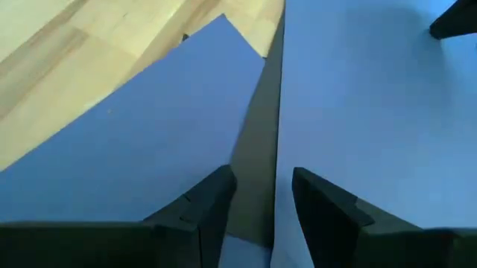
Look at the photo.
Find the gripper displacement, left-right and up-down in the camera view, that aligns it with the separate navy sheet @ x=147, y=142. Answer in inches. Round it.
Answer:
2 to the left / 1 up
